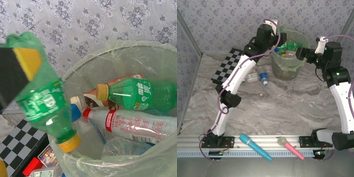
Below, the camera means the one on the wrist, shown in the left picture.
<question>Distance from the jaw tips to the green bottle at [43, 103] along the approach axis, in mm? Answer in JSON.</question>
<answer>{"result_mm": 110}</answer>
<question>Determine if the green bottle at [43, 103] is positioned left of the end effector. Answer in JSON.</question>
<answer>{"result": true}</answer>
